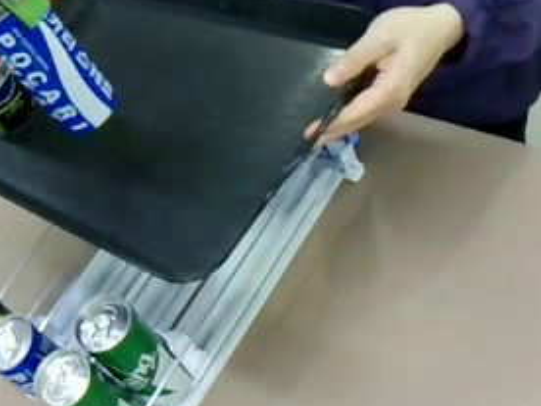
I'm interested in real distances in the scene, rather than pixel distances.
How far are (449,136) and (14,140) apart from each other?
437 mm

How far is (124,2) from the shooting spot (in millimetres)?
676

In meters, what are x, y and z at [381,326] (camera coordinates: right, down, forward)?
(0.102, 0.114, 0.649)

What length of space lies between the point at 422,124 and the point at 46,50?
429 mm

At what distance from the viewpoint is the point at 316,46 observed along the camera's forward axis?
56.9 cm

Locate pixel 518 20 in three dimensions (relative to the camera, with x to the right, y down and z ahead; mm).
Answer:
(196, -146, 533)

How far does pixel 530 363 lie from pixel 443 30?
0.284 m

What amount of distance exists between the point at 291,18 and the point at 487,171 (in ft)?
0.860

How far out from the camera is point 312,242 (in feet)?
2.425

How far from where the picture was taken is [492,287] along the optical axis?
2.036 ft

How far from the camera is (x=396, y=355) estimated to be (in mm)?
624

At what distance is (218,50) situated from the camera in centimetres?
59.9

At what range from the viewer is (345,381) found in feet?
2.071

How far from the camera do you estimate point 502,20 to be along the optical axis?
0.531 meters

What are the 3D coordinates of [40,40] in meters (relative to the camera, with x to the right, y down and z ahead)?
(-0.162, -0.114, 0.476)

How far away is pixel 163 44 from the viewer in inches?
24.55

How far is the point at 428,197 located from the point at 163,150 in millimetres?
291
